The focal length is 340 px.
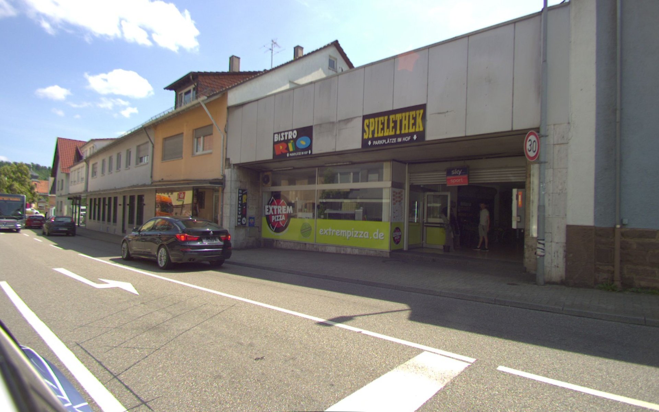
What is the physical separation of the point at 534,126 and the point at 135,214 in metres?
22.5

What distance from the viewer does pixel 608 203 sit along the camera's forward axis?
6631 millimetres

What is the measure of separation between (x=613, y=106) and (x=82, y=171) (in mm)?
42865

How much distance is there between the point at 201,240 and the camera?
9108 millimetres

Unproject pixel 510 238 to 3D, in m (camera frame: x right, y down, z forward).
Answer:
(9.56, 1.66, 17.59)

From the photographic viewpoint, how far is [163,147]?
1961 cm

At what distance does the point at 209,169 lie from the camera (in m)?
15.9

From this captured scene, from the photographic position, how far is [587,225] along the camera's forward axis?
6.82m

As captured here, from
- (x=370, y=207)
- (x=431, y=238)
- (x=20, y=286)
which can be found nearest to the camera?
(x=20, y=286)

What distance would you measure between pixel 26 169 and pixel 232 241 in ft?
289

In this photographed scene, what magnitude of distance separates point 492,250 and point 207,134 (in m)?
13.5

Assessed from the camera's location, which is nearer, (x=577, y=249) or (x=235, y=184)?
(x=577, y=249)

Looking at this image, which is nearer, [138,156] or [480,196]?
[480,196]

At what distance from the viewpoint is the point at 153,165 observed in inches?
792

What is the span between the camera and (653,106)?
6.32 metres

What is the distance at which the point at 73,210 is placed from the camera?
45.7 m

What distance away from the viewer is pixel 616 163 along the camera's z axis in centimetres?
662

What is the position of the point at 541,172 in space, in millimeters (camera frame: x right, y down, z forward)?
(4764, -698, 7519)

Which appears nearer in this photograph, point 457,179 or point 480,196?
point 457,179

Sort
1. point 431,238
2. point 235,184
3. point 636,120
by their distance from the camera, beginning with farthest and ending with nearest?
point 235,184 > point 431,238 > point 636,120

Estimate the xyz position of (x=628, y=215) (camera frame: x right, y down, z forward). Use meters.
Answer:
(5.72, 0.19, 6.45)

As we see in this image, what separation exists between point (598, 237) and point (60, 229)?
96.4ft

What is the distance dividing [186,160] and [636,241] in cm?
1728
